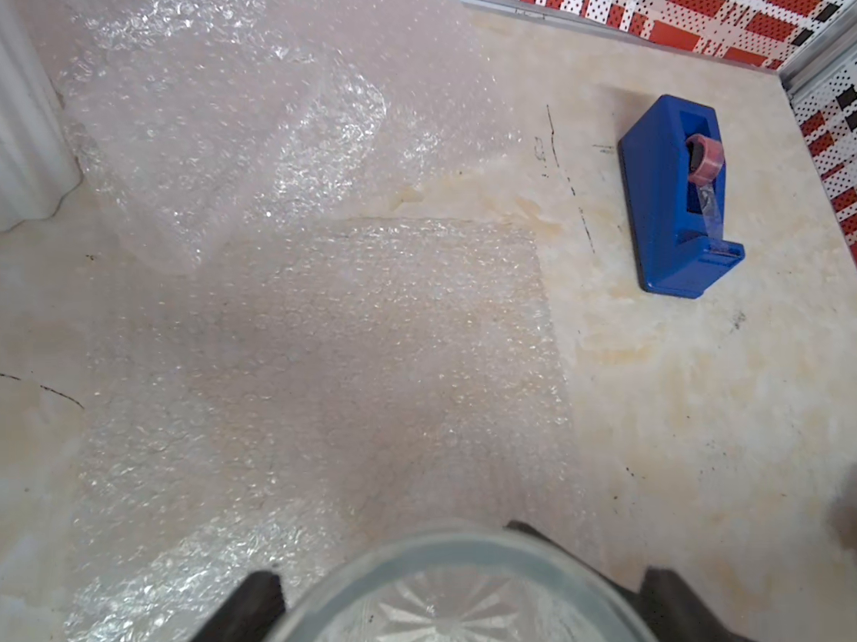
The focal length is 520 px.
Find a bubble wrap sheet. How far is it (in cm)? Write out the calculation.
Position in the image: (331, 402)
Edges: (77, 511), (566, 402)
Size in the image = √((566 − 77)² + (511 − 402)²) = 501 px
True size ≈ 29.6 cm
Distance = focal length × true size / size in the image = 520 × 29.6 / 501 = 30.7 cm
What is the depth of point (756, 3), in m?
0.598
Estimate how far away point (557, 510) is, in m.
0.349
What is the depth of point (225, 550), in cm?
27.5
